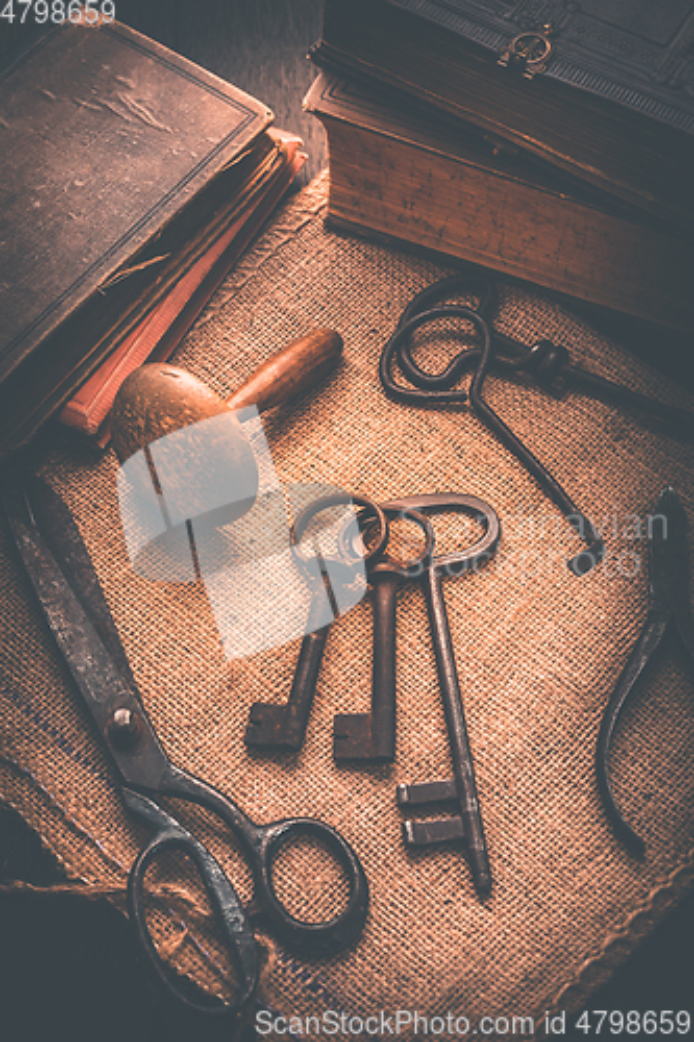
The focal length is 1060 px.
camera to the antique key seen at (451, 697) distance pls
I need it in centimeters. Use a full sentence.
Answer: The picture puts the antique key seen at (451, 697) at a depth of 35.3 cm.
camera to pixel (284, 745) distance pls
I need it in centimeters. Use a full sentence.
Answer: The picture puts pixel (284, 745) at a depth of 34.8 cm.
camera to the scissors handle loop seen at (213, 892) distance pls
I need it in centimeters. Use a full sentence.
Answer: The picture puts the scissors handle loop seen at (213, 892) at a depth of 32.8 cm.
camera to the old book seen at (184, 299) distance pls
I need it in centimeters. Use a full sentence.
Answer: The picture puts the old book seen at (184, 299) at a depth of 40.9 cm.
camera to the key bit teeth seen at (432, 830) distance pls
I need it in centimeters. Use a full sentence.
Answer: The picture puts the key bit teeth seen at (432, 830) at a depth of 33.9 cm.
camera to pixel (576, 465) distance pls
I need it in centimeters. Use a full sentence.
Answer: The picture puts pixel (576, 465) at a depth of 39.0 cm.
